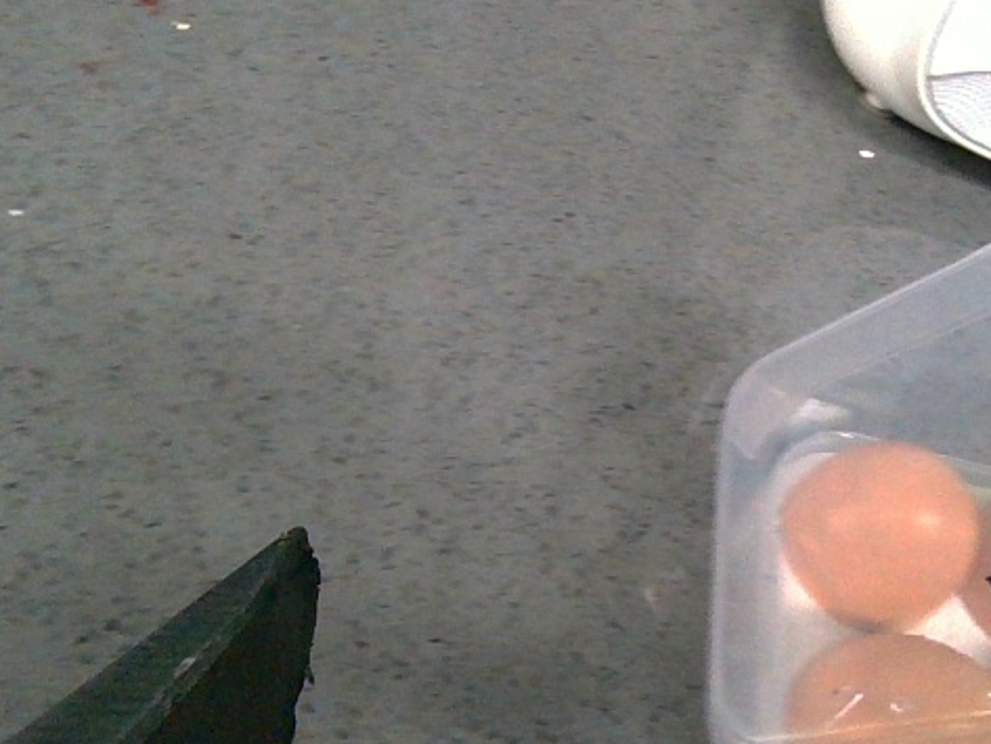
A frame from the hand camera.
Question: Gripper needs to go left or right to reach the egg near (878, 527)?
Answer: right

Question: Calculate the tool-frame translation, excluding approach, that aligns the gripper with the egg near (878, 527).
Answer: 5.5 cm right; 4.5 cm down

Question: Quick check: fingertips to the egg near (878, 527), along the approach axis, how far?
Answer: approx. 6.2 cm

